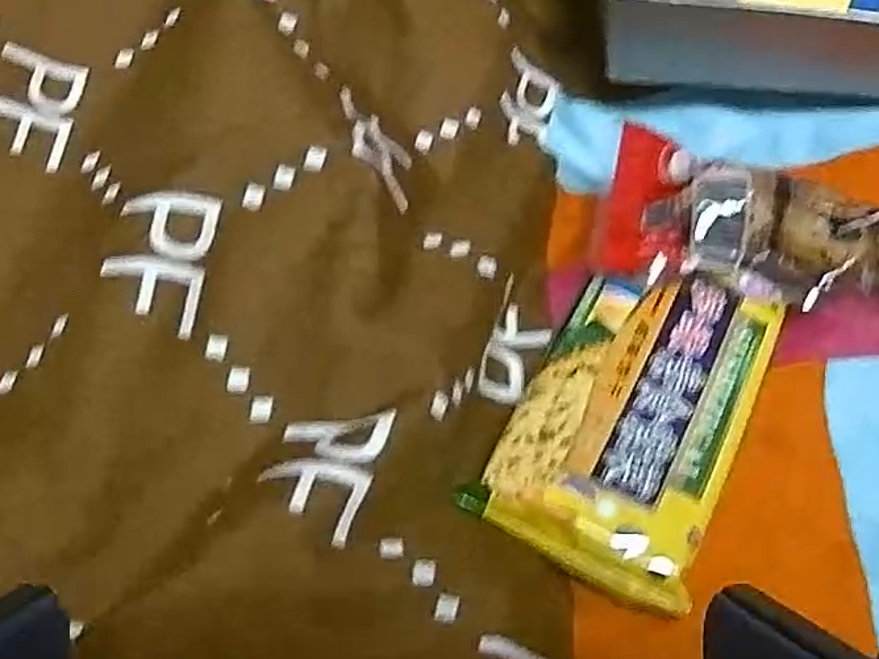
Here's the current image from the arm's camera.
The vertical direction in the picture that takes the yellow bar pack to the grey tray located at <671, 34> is up.
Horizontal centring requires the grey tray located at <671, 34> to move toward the left.
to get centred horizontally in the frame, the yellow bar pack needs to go left.
